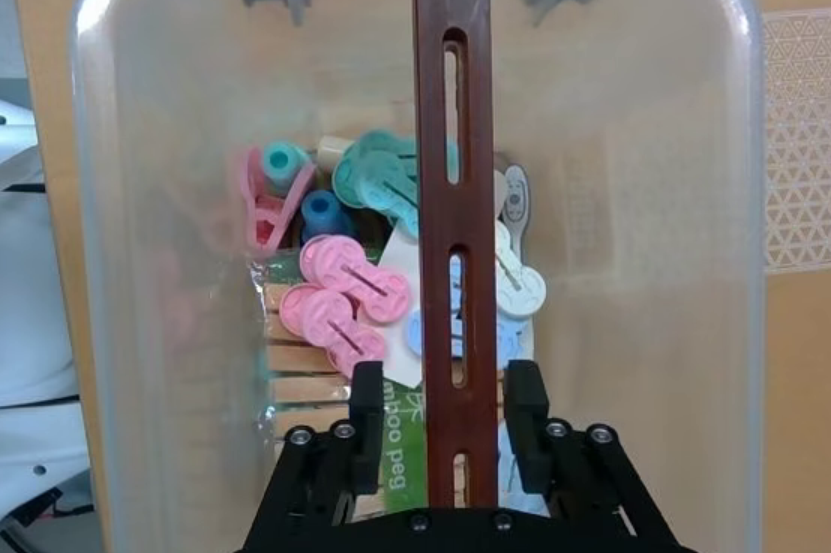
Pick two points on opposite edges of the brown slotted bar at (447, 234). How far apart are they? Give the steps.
Real size ≈ 1.9 cm
Opposite edges: (420, 235), (494, 233)
Size in pixels = sqrt((494 - 420)^2 + (235 - 233)^2) = 74 px
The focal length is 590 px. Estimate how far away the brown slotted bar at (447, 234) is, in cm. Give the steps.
Depth = focal length * real size / size in pixels = 590 * 1.9 / 74 = 15.1 cm
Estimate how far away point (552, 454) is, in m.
0.151
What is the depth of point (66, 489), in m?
0.628
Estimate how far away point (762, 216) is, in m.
0.173
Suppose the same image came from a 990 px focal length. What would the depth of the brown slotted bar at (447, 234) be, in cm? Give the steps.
Depth = focal length * real size / size in pixels = 990 * 1.9 / 74 = 25.4 cm
